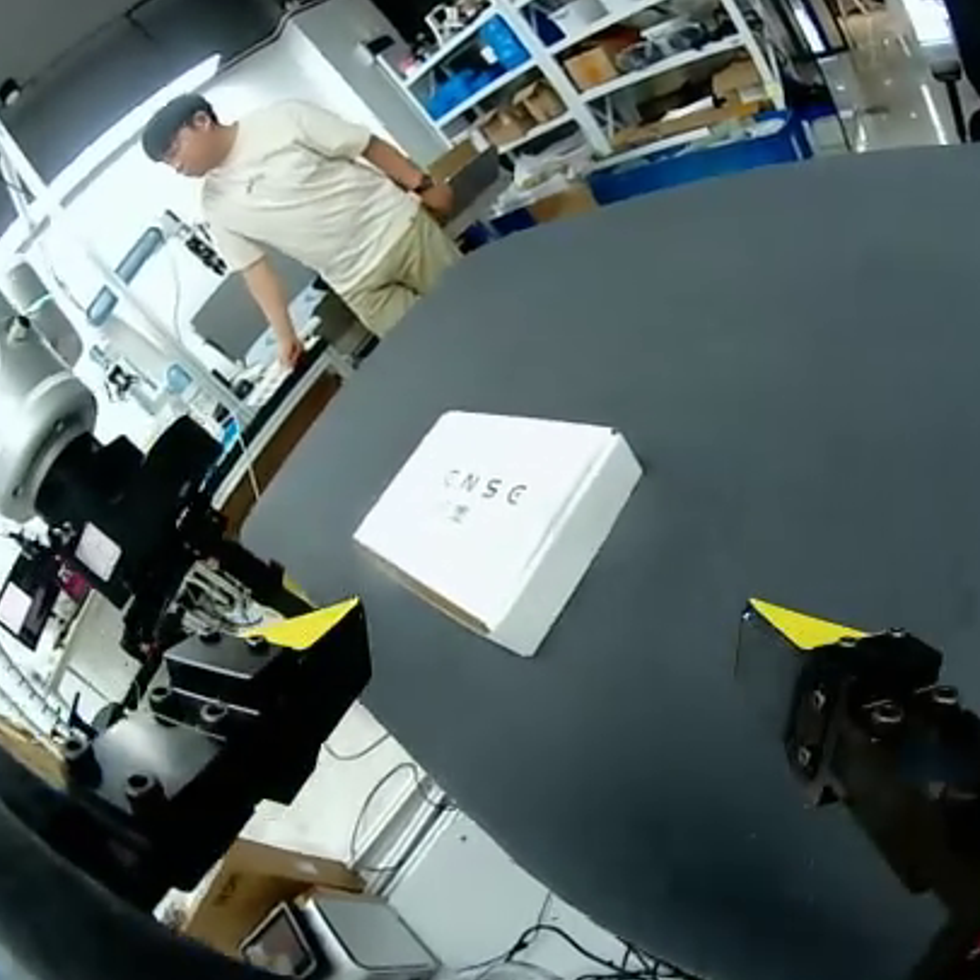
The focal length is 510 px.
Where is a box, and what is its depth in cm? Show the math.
Location: (503, 520)
Edge pixels: (436, 605), (559, 420)
Apparent span = sqrt((559 - 436)^2 + (605 - 420)^2) = 222 px
Real span ≈ 14.1 cm
Depth = focal length * real span / apparent span = 510 * 14.1 / 222 = 32.4 cm
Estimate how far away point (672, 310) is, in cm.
43.1
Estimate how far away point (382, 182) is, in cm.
133.3
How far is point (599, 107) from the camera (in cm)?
274.5
